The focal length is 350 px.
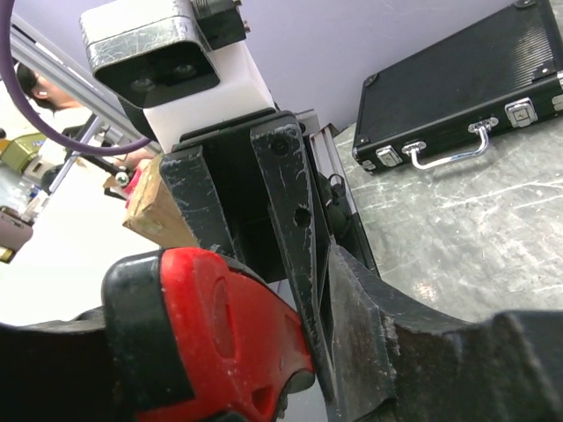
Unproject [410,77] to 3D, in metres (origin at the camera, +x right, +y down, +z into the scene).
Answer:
(0.206, -0.221, 0.579)

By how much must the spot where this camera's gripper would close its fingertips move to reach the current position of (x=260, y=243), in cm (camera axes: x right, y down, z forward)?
(-0.8, -0.1, 2.5)

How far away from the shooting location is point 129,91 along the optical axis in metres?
0.147

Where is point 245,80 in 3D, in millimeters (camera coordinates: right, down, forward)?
(-19, -59, 158)

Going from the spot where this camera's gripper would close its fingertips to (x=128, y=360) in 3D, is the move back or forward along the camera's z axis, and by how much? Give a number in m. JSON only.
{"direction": "back", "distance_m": 0.091}

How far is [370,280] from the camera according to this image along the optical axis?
104 millimetres

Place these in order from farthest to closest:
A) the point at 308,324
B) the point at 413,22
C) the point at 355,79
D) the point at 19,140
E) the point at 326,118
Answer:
the point at 19,140 → the point at 326,118 → the point at 355,79 → the point at 413,22 → the point at 308,324

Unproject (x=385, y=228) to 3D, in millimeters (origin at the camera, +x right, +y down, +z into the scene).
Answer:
(148, 29, 524)

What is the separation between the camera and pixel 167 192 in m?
0.632

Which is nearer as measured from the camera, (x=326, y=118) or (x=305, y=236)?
(x=305, y=236)

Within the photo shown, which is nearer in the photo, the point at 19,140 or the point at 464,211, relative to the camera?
the point at 464,211

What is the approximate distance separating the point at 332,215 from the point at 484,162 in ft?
0.742

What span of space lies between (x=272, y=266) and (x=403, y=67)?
559mm

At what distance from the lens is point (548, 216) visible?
15.01 inches

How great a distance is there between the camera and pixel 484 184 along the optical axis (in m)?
0.454

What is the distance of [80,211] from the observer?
255.8cm

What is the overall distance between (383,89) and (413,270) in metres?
0.334

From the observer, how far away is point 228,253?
6.42 inches

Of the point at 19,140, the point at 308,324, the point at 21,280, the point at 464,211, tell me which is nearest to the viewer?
the point at 308,324

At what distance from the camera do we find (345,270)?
0.112 metres

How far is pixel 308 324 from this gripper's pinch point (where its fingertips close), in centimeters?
3.7

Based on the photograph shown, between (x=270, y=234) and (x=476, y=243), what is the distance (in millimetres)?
344

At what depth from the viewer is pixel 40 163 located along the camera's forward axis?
2731mm

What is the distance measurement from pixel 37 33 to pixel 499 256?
81.4cm

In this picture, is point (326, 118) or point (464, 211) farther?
point (326, 118)

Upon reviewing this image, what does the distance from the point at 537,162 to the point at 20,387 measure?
0.517m

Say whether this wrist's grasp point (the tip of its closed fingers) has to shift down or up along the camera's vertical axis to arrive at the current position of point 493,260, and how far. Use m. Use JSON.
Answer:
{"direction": "down", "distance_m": 0.041}
